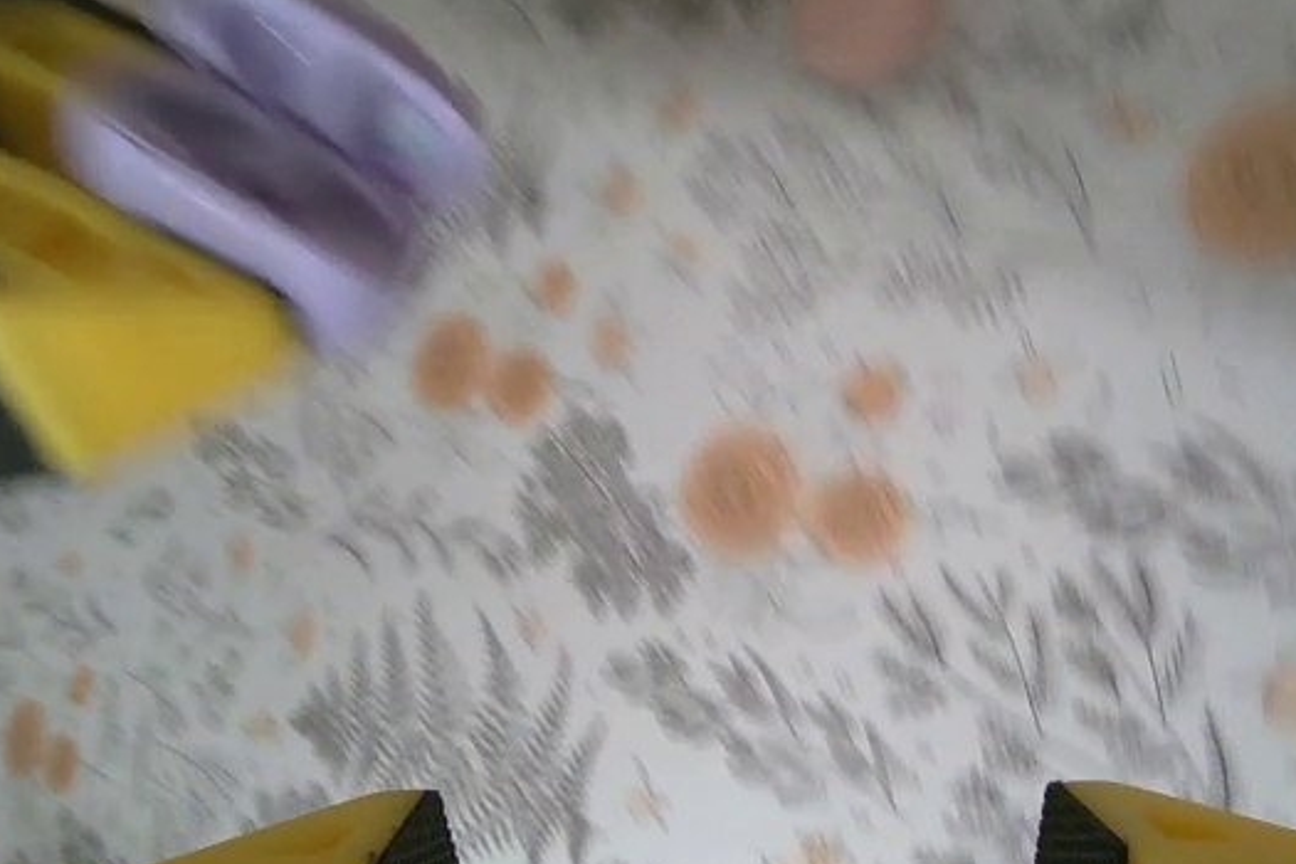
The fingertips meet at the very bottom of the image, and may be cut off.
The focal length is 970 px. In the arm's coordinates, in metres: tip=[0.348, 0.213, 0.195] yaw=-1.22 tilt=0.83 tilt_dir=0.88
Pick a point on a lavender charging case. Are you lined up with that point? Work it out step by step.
Lavender charging case: pixel (297, 149)
Spot straight below the gripper: (1086, 748)
Gap right in the picture ≈ -0.067 m
Gap up in the picture ≈ 0.091 m
Picture right, in the arm's axes = (cos(yaw), sin(yaw)) = (cos(-1.22), sin(-1.22)) = (0.344, -0.939)
Picture up, in the arm's axes = (-sin(yaw), cos(yaw)) = (0.939, 0.344)
Move = gap right × picture right + gap up × picture up = -0.067 × (0.344, -0.939) + 0.091 × (0.939, 0.344) = (0.062, 0.094) m
New position = tip + move = (0.348, 0.213) + (0.062, 0.094) = (0.410, 0.307) m
Distance to move = √(0.062² + 0.094²) = 0.113 m
Lined up (within 0.02 m)? 0.113 ≥ 0.02, so no
